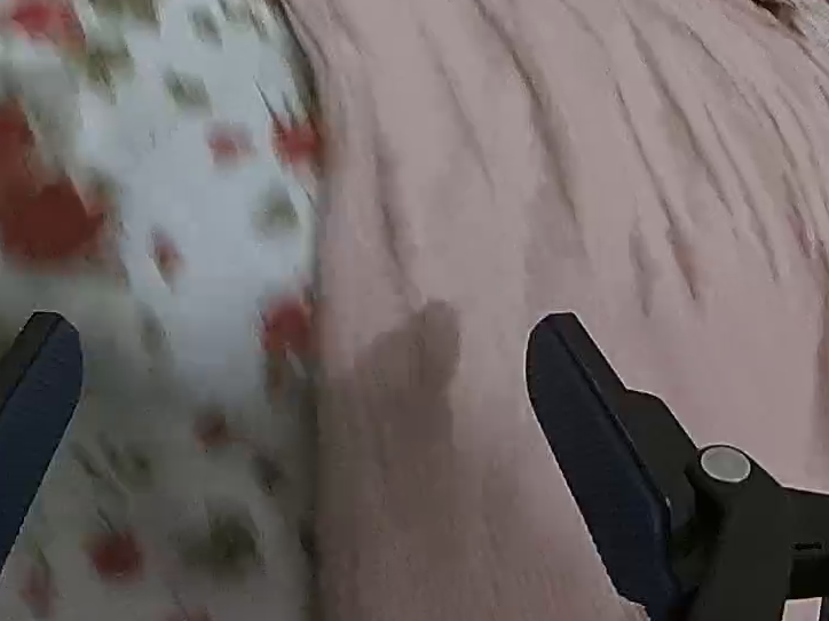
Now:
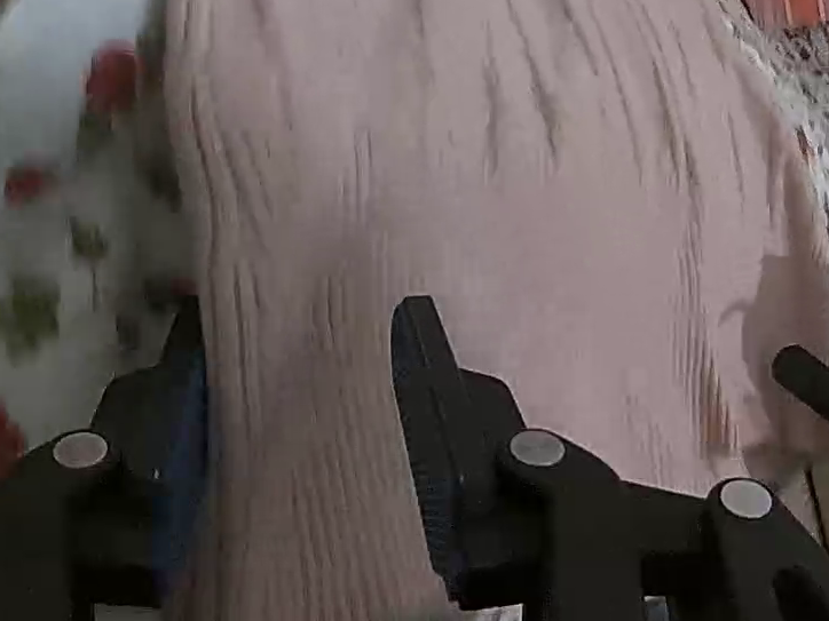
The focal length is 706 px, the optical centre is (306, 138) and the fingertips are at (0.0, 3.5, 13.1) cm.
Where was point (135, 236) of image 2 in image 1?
[311, 466]
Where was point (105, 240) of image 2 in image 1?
[288, 474]
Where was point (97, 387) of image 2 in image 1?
[294, 599]
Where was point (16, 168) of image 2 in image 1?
[204, 419]
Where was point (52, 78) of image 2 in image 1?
[226, 337]
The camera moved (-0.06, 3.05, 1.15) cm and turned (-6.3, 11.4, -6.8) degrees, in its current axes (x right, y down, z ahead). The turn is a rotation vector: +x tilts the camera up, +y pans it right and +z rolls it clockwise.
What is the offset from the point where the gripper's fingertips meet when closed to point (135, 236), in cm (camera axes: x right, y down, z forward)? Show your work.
Match in image 1: (311, 466)
Lens distortion: too large to triangulate
Depth ≈ 12.5 cm
Right of the camera = (x − centre x) × depth / focal length = (135 − 306) × 12.5 / 706 = -3.0 cm
Down from the camera = (y − centre y) × depth / focal length = (236 − 138) × 12.5 / 706 = 1.7 cm
From the fingertips = (right, down, depth) − fingertips = (-3.0, 1.7, 12.5) − (0.0, 3.5, 13.1) = (-3.0, -1.8, -0.6) cm
Between the fingers? maybe
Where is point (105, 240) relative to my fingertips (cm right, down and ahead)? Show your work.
Match in image 1: (288, 474)
Lens distortion: too large to triangulate
Depth ≈ 12.1 cm
Right of the camera ≈ -3.6 cm
Down from the camera ≈ 1.8 cm
From the fingertips = (right, down, depth) − fingertips = (-3.6, 1.8, 12.1) − (0.0, 3.5, 13.1) = (-3.6, -1.7, -1.0) cm
Between the fingers? no
